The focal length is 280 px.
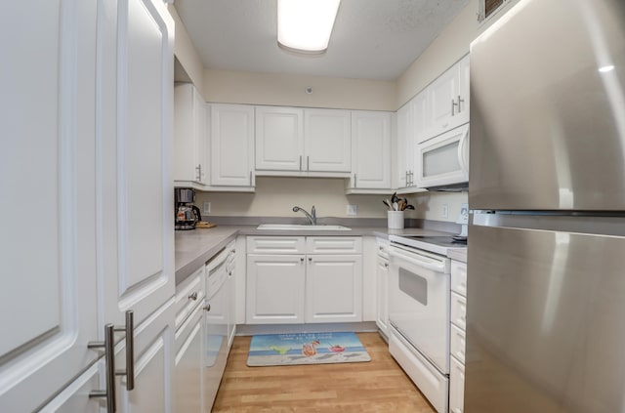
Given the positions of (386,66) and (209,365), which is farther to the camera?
(386,66)

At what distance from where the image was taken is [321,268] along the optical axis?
245 centimetres

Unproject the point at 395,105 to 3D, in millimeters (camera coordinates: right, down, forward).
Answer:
(834, -1017, 2881)

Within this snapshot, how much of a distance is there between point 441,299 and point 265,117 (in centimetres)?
213

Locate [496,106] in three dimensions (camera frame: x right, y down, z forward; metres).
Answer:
(0.53, -0.28, 0.81)

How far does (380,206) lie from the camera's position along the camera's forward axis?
122 inches

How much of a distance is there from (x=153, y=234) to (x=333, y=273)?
194 cm

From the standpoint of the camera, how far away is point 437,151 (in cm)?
203

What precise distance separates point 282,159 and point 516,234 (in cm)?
221

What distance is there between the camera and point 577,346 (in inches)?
23.5

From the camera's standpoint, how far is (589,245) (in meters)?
0.58

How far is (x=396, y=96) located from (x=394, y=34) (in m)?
0.81

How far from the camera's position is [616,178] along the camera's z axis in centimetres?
54

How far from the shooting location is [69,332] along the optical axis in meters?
0.40

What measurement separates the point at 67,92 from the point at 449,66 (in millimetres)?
2180

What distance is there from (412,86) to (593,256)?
2.31 meters

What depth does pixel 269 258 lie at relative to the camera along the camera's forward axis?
7.92 feet

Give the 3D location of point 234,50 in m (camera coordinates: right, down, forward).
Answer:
(-0.64, -1.30, 2.36)

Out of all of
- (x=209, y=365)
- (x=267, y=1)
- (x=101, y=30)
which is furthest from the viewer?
(x=267, y=1)

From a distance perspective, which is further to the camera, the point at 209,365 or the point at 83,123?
the point at 209,365

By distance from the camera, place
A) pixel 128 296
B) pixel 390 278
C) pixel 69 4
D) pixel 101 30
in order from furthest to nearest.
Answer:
pixel 390 278
pixel 128 296
pixel 101 30
pixel 69 4

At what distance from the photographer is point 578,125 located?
0.61 meters

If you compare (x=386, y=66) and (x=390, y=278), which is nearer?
(x=390, y=278)
